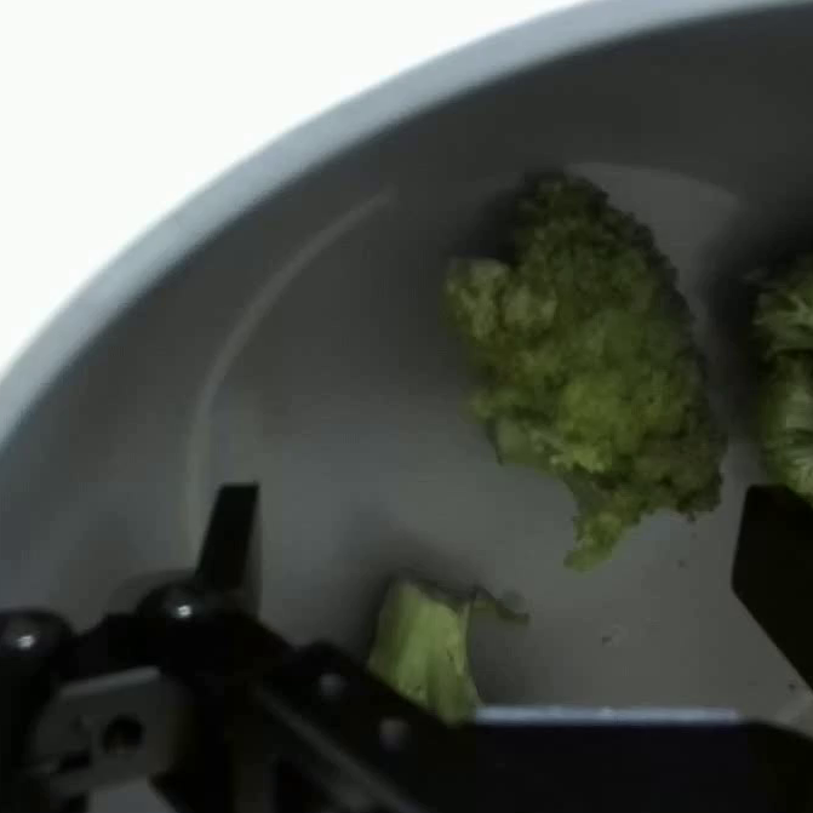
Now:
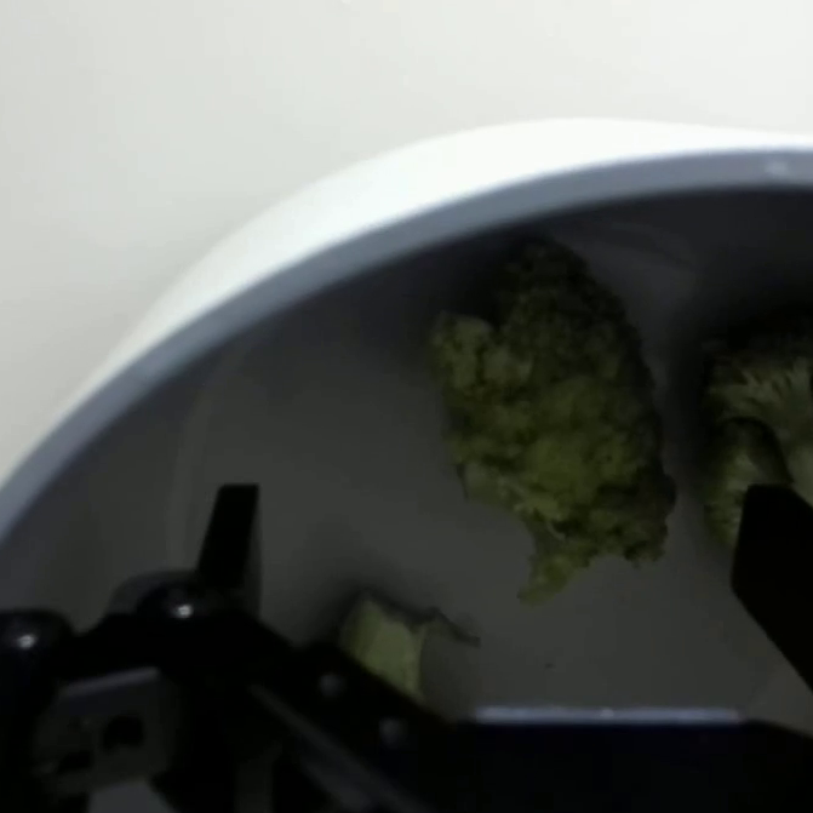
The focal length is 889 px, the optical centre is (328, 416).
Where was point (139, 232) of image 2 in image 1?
[106, 164]
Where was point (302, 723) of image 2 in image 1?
on the gripper
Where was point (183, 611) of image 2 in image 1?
on the gripper
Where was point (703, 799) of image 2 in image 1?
on the gripper
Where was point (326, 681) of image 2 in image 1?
on the gripper
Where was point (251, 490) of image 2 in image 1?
on the gripper
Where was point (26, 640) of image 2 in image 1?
on the gripper
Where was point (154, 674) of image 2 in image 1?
on the gripper
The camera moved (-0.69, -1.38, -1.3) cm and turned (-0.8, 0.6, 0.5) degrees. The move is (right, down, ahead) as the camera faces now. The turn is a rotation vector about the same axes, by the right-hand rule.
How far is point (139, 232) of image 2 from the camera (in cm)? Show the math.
Match in image 1: (106, 164)
Lens distortion: small
Without the rotation = (106, 164) rotated by (0.8, -0.6, -0.5) degrees = (93, 152)
Shift in y = 152 − 232 = -80 px
Pixels from centre = 152 − 416 = -264 px
Depth = (focal length × move down − pixels from centre × move ahead) / shift = (889 × (-1.38) − (-264) × (-1.3)) / (-80) = (-1226.82 − 343.2) / (-80) = -1570.02 / (-80) = 19.6 cm
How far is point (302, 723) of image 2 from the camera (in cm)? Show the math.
Match in image 1: it moves with the camera, so can't triangulate
Estimated depth ≈ 8.6 cm
